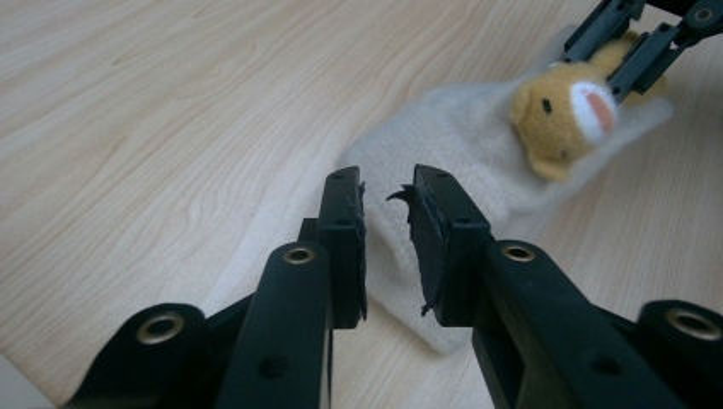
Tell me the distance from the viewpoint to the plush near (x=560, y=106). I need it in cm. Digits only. 14.0
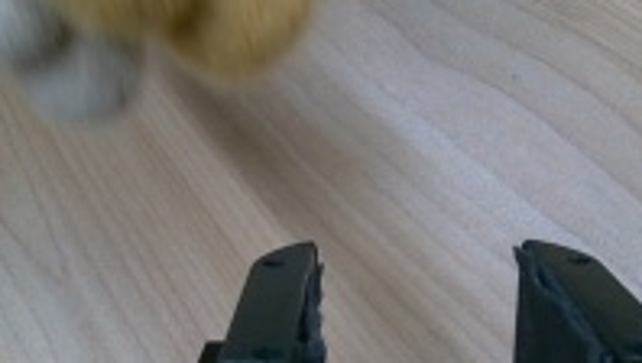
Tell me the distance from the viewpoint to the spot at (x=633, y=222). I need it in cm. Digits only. 15.3
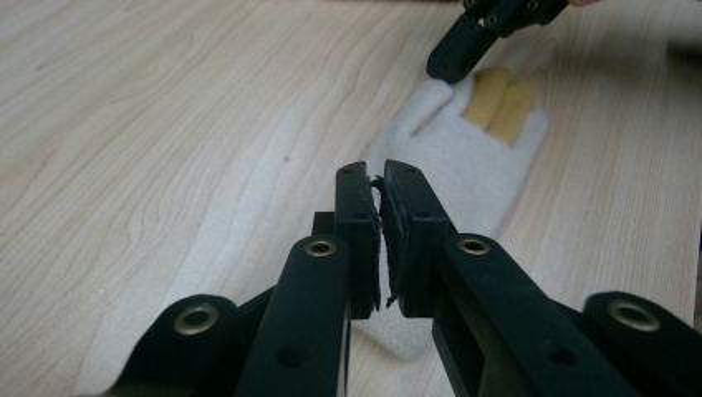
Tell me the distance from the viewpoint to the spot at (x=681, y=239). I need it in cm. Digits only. 20.7
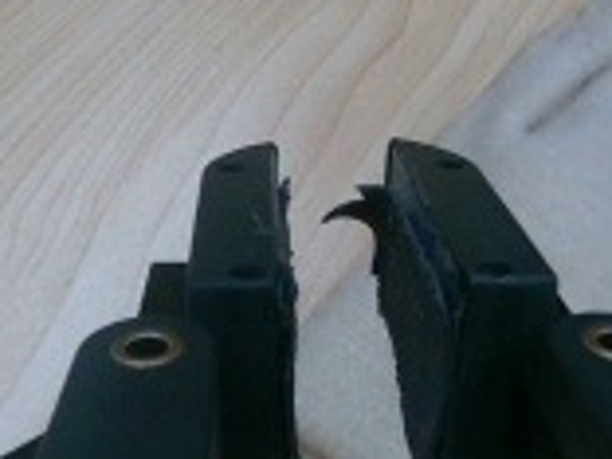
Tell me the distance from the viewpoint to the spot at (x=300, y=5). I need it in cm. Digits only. 28.2
